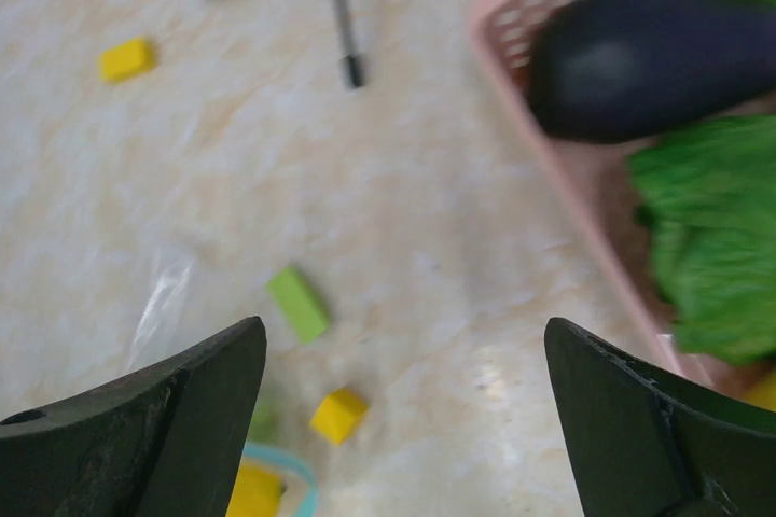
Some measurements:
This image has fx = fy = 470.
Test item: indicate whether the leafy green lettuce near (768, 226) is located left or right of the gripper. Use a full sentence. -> With the gripper as reference, the leafy green lettuce near (768, 226) sits to the right.
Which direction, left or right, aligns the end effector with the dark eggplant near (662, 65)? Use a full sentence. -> Relative to the gripper, the dark eggplant near (662, 65) is on the right.
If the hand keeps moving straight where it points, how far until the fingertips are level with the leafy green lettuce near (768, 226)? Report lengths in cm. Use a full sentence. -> The leafy green lettuce near (768, 226) lies ahead of the gripper tips, along the gripper axis, by 4.1 centimetres.
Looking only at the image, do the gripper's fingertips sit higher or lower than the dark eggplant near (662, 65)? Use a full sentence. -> The gripper's fingertips are lower in the image.
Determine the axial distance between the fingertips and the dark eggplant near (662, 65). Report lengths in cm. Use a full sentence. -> The remaining forward travel before the fingers are even with the dark eggplant near (662, 65) is 12.6 centimetres.
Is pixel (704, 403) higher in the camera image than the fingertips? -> No.
